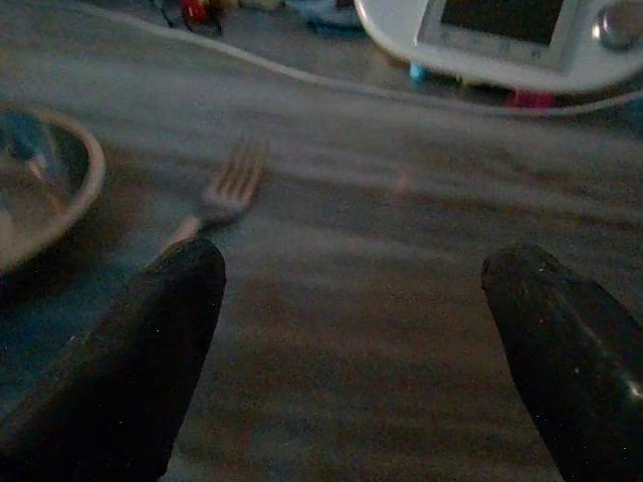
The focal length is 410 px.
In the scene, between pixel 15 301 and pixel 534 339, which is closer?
pixel 534 339

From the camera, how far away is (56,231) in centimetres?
14.4

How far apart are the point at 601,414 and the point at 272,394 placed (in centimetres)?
8.7

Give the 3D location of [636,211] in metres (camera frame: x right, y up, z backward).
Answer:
(0.172, 0.013, -0.221)

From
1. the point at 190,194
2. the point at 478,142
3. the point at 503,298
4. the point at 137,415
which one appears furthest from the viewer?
the point at 478,142

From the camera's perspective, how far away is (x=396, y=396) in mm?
127

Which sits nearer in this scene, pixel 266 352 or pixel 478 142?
pixel 266 352

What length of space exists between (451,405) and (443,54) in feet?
0.906

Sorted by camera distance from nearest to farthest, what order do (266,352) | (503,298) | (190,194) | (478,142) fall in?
(503,298) → (266,352) → (190,194) → (478,142)

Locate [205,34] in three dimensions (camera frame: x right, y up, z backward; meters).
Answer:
(-0.106, 0.185, -0.374)

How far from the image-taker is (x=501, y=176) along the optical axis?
241mm

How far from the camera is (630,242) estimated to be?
0.199 metres

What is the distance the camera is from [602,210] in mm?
220

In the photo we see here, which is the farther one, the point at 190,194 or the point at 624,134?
the point at 624,134

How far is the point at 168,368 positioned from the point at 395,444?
0.077 m

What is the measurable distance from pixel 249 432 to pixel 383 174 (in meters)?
0.158

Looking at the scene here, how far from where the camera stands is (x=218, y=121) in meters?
0.260

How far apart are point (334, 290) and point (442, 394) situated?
0.053m

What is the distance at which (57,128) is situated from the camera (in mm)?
208

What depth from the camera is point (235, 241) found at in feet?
0.573

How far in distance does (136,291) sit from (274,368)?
0.229 ft

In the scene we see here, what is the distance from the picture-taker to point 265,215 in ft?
0.629

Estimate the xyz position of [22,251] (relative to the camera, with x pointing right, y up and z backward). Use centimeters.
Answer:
(-10.3, -0.6, -14.0)
